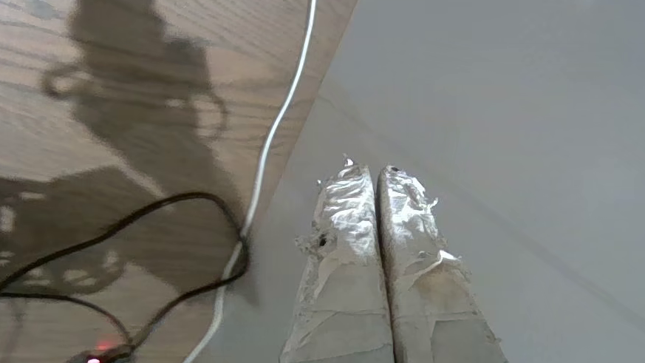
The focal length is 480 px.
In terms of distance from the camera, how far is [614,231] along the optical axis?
413 millimetres

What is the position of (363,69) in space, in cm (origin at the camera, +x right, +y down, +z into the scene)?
(6.0, -16.4, 71.2)

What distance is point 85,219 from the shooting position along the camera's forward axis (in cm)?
67.6

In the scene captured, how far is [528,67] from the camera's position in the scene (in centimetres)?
50.7

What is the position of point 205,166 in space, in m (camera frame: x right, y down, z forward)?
(-0.178, -0.021, 0.733)

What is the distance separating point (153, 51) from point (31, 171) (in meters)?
0.216

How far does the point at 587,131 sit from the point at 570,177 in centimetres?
4.7

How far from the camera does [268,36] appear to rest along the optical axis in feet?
2.280

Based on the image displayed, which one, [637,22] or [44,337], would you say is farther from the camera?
[44,337]

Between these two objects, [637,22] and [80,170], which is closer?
[637,22]

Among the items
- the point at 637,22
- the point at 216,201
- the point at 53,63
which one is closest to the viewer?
the point at 637,22

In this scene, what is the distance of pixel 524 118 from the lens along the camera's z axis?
504 mm

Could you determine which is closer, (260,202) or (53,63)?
(53,63)

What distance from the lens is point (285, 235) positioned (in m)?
0.794

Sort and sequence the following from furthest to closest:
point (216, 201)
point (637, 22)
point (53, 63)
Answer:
point (216, 201) → point (53, 63) → point (637, 22)

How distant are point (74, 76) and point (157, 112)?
108mm

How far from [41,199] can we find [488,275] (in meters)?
0.568

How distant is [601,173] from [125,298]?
2.269 ft

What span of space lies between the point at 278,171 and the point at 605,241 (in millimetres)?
517

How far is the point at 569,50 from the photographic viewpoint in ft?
1.561

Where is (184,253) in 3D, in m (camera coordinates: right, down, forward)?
(-0.226, 0.119, 0.782)

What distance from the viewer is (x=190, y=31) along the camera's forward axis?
2.087ft

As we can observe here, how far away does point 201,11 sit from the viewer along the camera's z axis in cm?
63.3
